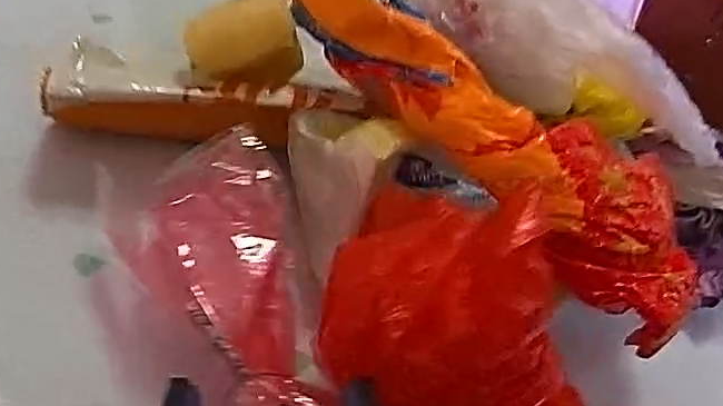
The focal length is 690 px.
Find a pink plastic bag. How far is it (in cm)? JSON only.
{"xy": [230, 268], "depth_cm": 14.9}
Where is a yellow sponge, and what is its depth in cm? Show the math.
Location: (239, 36)
Edges: (188, 65), (295, 29)
Apparent size = √((295 − 188)² + (65 − 29)²) = 113 px
Real size ≈ 3.0 cm
Distance = focal length × real size ÷ apparent size = 690 × 3.0 ÷ 113 = 18.3 cm
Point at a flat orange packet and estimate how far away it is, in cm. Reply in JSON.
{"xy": [156, 92], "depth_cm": 17.7}
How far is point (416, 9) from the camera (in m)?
0.171
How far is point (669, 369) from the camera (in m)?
0.196
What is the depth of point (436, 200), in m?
0.145
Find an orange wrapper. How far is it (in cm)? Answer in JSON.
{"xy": [423, 67], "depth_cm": 15.9}
